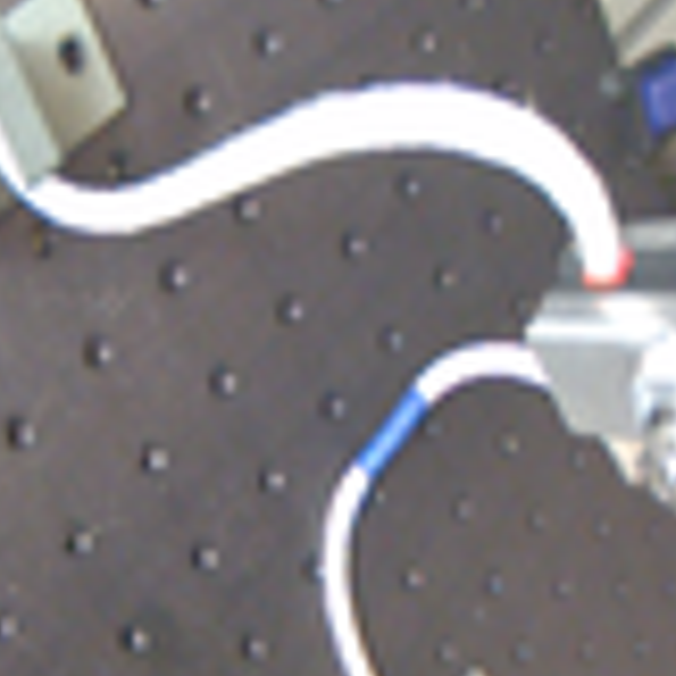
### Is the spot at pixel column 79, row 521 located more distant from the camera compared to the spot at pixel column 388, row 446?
no

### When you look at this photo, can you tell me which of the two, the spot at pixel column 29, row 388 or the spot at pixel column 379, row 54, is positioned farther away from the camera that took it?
spot at pixel column 379, row 54

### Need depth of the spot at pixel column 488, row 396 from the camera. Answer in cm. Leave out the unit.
28.7

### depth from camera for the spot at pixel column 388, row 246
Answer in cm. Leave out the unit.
26.4

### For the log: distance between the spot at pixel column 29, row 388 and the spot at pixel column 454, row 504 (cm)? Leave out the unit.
13.9

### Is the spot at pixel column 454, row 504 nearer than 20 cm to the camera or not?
no

